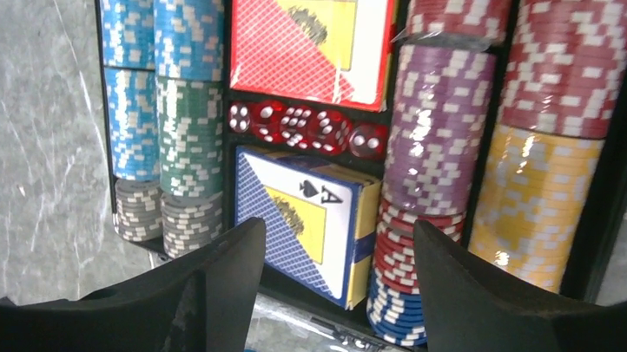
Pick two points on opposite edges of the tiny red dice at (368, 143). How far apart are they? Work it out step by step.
Real span: about 1.7 cm
Endpoints: (368, 123), (368, 158)
Span in pixels = 158 - 123 = 35 px
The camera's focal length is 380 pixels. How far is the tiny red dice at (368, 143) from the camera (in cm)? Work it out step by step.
Distance = focal length * real span / span in pixels = 380 * 1.7 / 35 = 18.5 cm
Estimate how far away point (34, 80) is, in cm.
33.5
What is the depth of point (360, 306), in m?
0.201
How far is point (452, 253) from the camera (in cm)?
10.2
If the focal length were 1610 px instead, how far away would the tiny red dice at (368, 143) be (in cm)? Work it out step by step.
Distance = focal length * real span / span in pixels = 1610 * 1.7 / 35 = 78.2 cm
